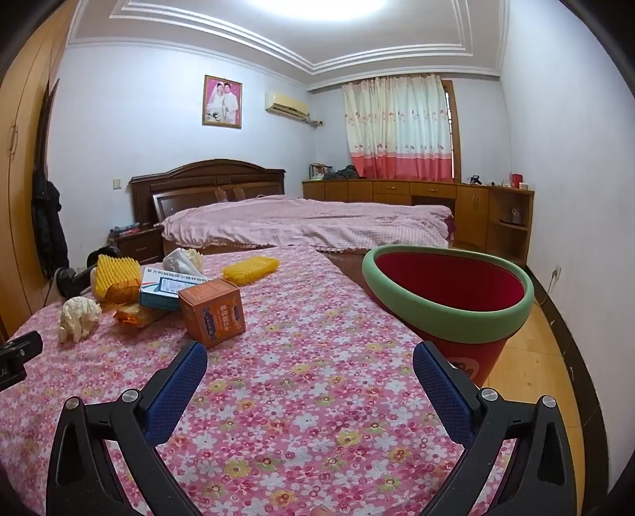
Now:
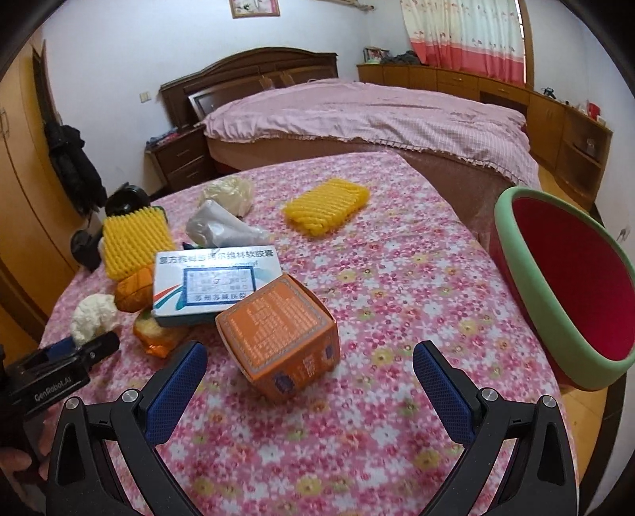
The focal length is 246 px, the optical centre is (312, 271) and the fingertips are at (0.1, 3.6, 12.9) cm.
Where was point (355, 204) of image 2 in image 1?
[268, 267]
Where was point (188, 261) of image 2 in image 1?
[163, 274]
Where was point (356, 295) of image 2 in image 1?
[260, 305]
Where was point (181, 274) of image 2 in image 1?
[158, 278]
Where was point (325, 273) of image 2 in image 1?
[244, 298]
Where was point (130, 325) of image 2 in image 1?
[107, 323]
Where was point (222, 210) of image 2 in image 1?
[185, 257]
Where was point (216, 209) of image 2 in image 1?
[182, 254]
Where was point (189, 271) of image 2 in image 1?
[163, 278]
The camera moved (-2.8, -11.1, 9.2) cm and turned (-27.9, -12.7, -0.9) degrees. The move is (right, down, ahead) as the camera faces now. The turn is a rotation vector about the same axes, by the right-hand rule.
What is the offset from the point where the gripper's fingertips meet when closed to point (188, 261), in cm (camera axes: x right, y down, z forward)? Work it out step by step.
Match in image 1: (163, 274)
Lens distortion: significant, but it mostly cancels in the depth
Without the rotation = (163, 274) rotated by (27.9, 12.7, 0.9) degrees = (219, 149)
Disparity in y = 149 − 261 = -112 px
Pixels from centre = 149 − 271 = -122 px
Depth = (focal length × move down − pixels from centre × move ahead) ÷ disparity = (246 × (-11.1) − (-122) × 9.2) ÷ (-112) = (-2730.6 − (-1122.4)) ÷ (-112) = -1608.2 ÷ (-112) = 14.4 cm
Right of the camera ≈ -7.9 cm
Down from the camera ≈ -0.7 cm
Offset = (right, down, depth) − fingertips = (-7.9, -0.7, 14.4) − (0.1, 3.6, 12.9) = (-8.0, -4.3, 1.5) cm
Between the fingers? no
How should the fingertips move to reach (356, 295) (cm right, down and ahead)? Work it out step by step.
Match in image 1: (260, 305)
Lens distortion: small
Without the rotation = (260, 305) rotated by (27.9, 12.7, 0.9) degrees = (316, 181)
Disparity in y = 181 − 295 = -114 px
Pixels from centre = 181 − 271 = -90 px
Depth = (focal length × move down − pixels from centre × move ahead) ÷ disparity = (246 × (-11.1) − (-90) × 9.2) ÷ (-114) = (-2730.6 − (-828)) ÷ (-114) = -1902.6 ÷ (-114) = 16.7 cm
Right of the camera = (x − centre x) × depth ÷ focal length = (356 − 312) × 16.7 ÷ 246 = 3.0 cm
Down from the camera = (y − centre y) × depth ÷ focal length = (295 − 271) × 16.7 ÷ 246 = 1.6 cm
Offset = (right, down, depth) − fingertips = (3.0, 1.6, 16.7) − (0.1, 3.6, 12.9) = (2.9, -2.0, 3.8) cm
Between the fingers? no
